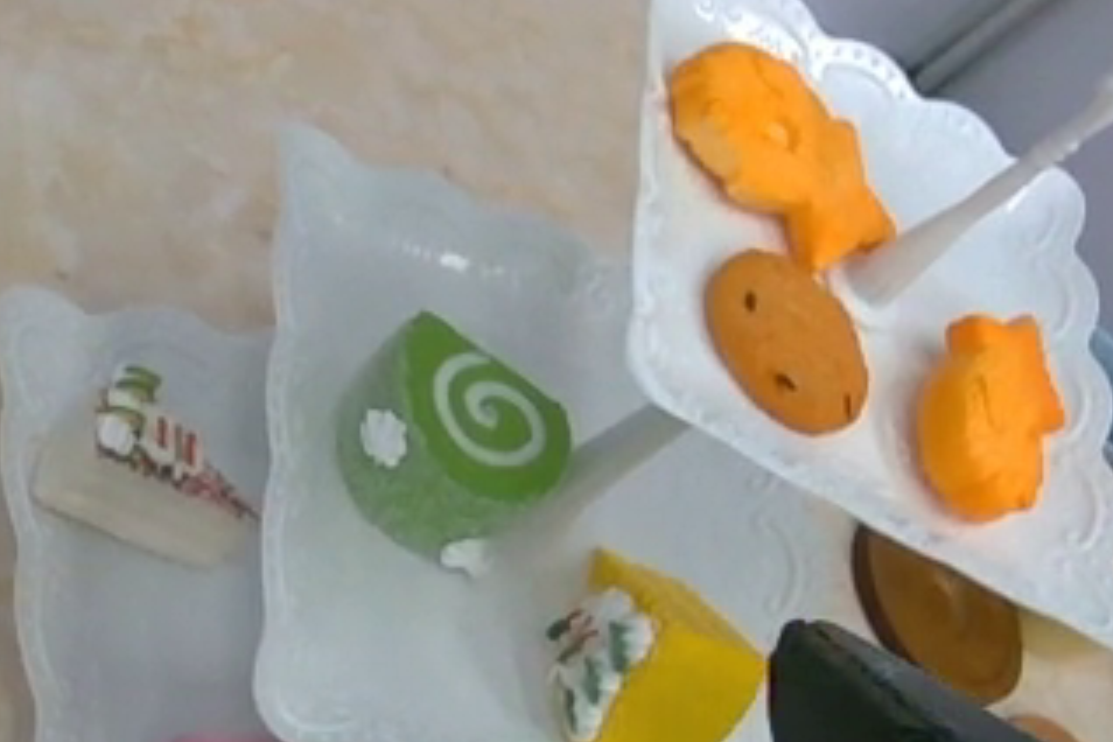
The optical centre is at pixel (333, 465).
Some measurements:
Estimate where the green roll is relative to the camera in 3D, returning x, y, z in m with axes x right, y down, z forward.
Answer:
(0.032, -0.007, 0.392)
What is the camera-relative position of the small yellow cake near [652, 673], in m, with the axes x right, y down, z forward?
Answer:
(0.081, 0.052, 0.381)
